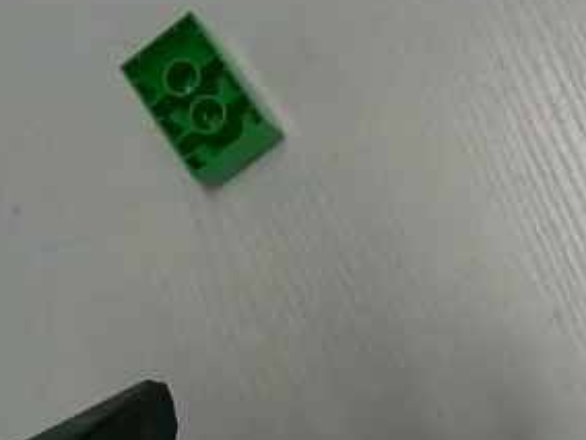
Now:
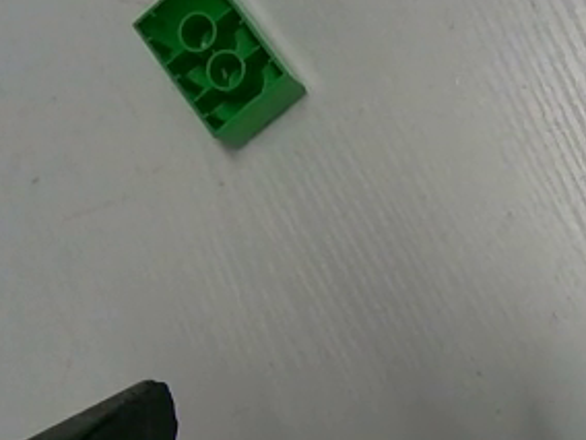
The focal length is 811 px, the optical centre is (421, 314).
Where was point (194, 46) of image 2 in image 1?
[178, 90]
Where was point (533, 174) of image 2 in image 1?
[497, 224]
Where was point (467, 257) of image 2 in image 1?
[432, 300]
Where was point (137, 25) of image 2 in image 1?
[123, 68]
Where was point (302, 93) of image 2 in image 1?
[279, 139]
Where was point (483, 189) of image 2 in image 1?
[449, 236]
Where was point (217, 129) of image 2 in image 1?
[197, 169]
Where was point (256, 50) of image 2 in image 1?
[237, 97]
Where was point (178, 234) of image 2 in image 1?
[155, 267]
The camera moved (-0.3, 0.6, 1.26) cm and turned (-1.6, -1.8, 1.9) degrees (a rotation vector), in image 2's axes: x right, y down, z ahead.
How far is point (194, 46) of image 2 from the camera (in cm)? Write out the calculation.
In image 1: (178, 90)
Lens distortion: small
Without the rotation = (178, 90) rotated by (1.6, 1.8, -1.9) degrees = (196, 75)
Shift in y = 75 - 46 = 29 px
Pixels from centre = 75 - 314 = -239 px
Depth = (focal length · move down - pixels from centre · move ahead) / shift = (811 · 0.6 - (-239) · 1.26) / 29 = (486.6 - (-301.14)) / 29 = 787.74 / 29 = 27.2 cm
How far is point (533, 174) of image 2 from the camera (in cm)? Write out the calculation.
In image 1: (497, 224)
Lens distortion: small
Without the rotation = (497, 224) rotated by (1.6, 1.8, -1.9) degrees = (520, 198)
Shift in y = 198 - 174 = 24 px
Pixels from centre = 198 - 314 = -116 px
Depth = (focal length · move down - pixels from centre · move ahead) / shift = (811 · 0.6 - (-116) · 1.26) / 24 = (486.6 - (-146.16)) / 24 = 632.76 / 24 = 26.4 cm
